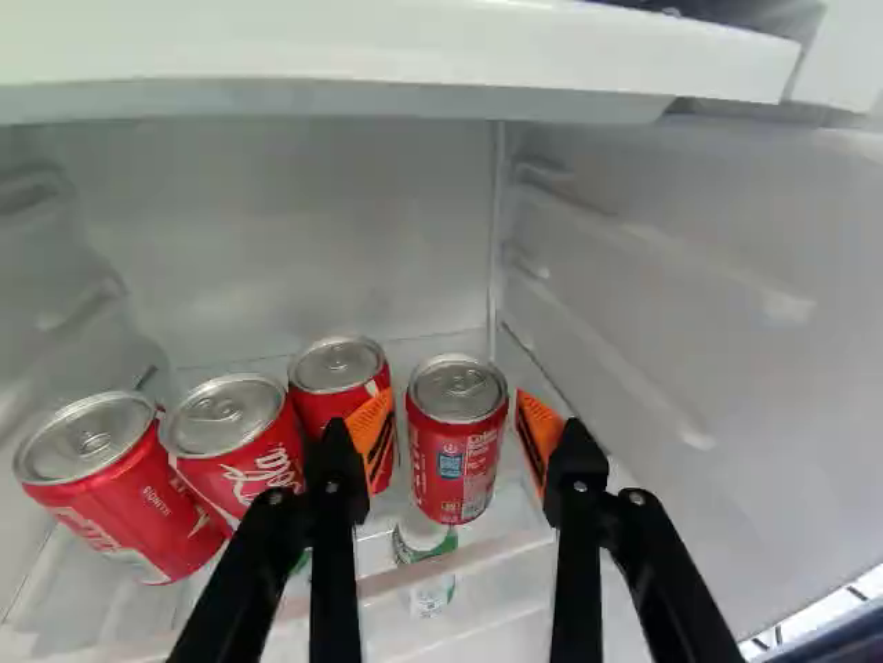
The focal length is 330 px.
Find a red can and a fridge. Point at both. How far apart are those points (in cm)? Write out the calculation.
Red can: at (458, 394), depth ≈ 17.6 cm
Fridge: at (609, 200), depth ≈ 22.2 cm
Difference in the image plane ≈ 16.2 cm
Depth difference = 22.2 - 17.6 = 4.6 cm
Total distance = √(difference in the image plane² + depth difference²) = √(16.2² + 4.6²) = 16.8 cm
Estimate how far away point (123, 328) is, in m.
0.287
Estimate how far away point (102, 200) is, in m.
0.254
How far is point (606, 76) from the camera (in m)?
0.079
